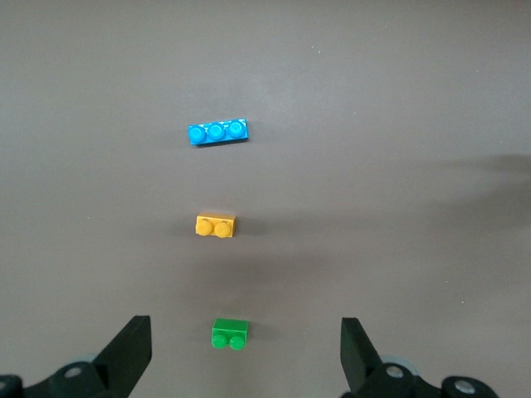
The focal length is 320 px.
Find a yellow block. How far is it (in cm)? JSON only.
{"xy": [214, 224], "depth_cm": 54.6}
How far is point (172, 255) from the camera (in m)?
0.591
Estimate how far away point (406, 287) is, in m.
0.606
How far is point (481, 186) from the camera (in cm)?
57.7
